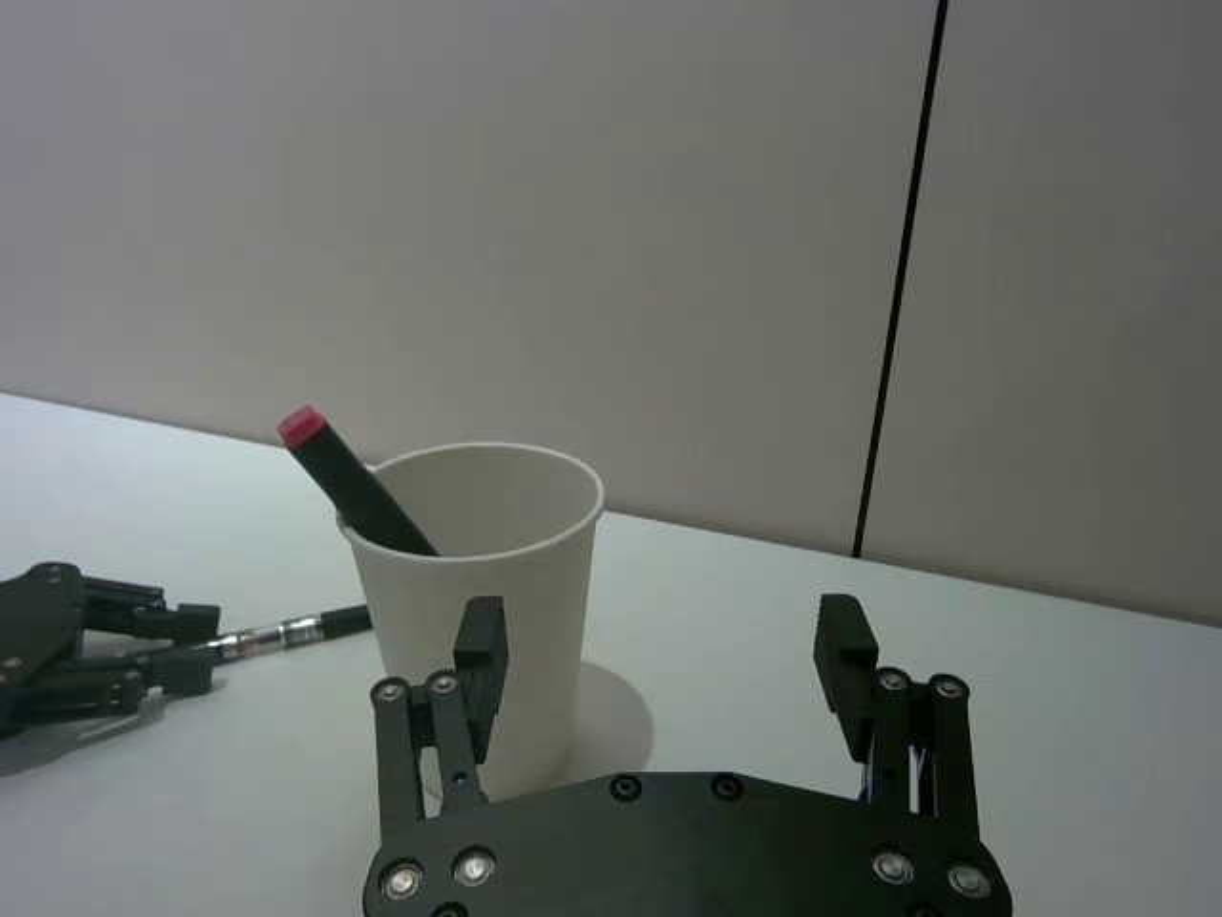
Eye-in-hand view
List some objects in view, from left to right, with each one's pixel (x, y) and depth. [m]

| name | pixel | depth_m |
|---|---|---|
| black marker | [354, 490] | 0.227 |
| white paper cup | [516, 524] | 0.299 |

